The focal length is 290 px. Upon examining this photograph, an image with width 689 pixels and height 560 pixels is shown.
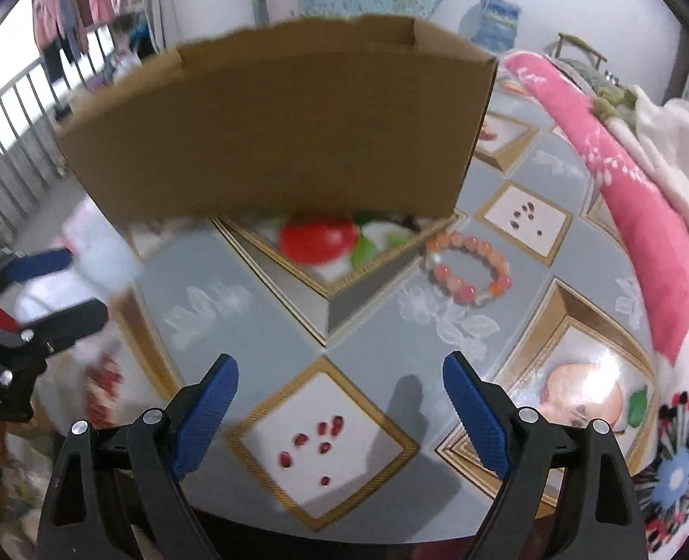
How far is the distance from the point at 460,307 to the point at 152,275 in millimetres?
201

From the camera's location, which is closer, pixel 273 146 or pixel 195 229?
pixel 273 146

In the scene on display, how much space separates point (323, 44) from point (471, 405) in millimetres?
349

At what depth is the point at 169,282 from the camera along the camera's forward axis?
0.164 metres

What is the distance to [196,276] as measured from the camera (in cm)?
16.5

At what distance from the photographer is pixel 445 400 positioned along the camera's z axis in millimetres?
123

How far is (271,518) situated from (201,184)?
0.197m

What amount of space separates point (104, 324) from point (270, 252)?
0.108 m

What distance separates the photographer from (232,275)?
165 millimetres

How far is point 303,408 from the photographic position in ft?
0.407

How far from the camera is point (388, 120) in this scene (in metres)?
0.123

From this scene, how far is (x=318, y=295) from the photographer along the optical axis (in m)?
0.156

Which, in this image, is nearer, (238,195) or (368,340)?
(368,340)

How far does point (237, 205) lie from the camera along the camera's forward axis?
7.19 inches

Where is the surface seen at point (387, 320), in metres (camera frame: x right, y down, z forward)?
(0.022, 0.021, 0.147)

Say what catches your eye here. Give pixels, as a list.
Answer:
- pink blanket [613, 176]

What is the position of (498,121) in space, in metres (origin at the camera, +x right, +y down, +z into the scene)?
(0.182, -0.188, 0.262)

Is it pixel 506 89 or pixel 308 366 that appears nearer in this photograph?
pixel 308 366
